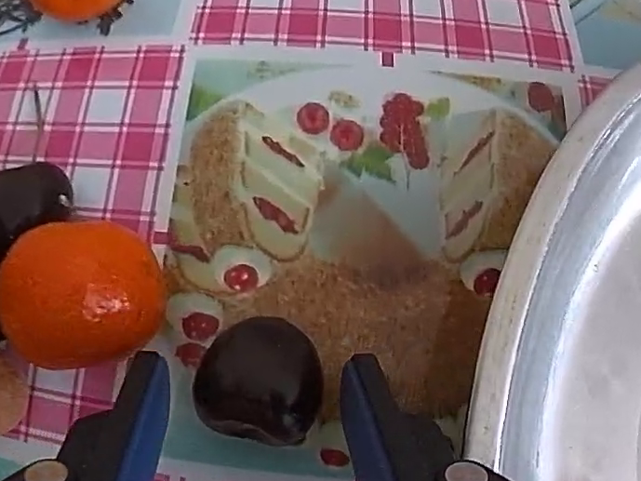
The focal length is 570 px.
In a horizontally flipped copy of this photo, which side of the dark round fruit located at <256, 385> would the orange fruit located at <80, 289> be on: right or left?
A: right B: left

A

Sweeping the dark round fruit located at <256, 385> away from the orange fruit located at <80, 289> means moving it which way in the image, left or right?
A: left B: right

B

